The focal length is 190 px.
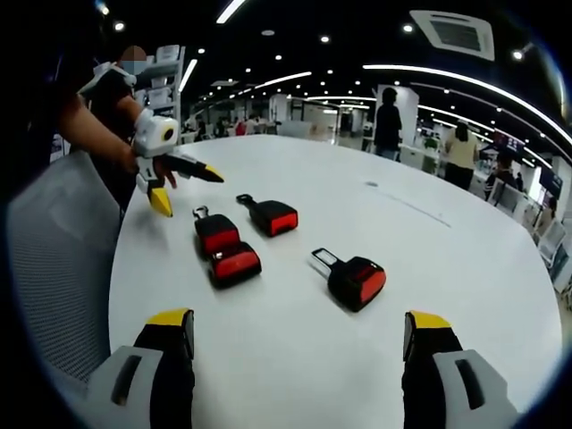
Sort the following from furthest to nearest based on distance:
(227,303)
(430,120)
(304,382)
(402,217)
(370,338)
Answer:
1. (430,120)
2. (402,217)
3. (227,303)
4. (370,338)
5. (304,382)

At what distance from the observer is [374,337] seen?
0.141 m

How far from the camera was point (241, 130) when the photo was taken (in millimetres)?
4653

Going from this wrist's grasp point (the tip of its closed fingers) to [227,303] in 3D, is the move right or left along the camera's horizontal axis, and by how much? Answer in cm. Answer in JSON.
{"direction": "left", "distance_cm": 7.0}

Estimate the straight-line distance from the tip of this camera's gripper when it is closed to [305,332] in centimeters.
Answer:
4.4

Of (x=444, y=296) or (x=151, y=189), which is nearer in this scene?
(x=444, y=296)

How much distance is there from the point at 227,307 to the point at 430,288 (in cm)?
24.3

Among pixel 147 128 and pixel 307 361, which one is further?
pixel 147 128

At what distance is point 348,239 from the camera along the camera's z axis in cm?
27.4

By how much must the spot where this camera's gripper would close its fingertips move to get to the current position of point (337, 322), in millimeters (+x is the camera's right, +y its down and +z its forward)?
(38, 33, 33)

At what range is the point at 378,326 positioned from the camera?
151mm

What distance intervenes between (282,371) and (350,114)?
642.7 cm

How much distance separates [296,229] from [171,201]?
0.301m

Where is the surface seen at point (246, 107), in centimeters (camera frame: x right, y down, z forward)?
(-163.4, -403.4, 566.6)

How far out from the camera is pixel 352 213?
349mm

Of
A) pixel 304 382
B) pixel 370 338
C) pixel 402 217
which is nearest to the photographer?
pixel 304 382

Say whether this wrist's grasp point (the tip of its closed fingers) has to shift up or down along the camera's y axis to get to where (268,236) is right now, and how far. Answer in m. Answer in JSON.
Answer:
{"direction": "up", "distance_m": 0.041}

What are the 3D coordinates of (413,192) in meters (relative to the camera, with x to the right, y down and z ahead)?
(0.371, -0.091, 0.495)

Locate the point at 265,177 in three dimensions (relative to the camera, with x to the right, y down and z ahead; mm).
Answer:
(-75, -126, 517)

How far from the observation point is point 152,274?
186 mm

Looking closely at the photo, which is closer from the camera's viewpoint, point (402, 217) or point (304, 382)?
point (304, 382)

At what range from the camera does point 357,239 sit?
0.904 ft

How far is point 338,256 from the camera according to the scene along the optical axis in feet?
0.789

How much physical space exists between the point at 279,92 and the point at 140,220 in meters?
7.030

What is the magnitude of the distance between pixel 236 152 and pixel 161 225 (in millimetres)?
676

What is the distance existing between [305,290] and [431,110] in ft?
22.551

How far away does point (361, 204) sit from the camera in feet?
1.272
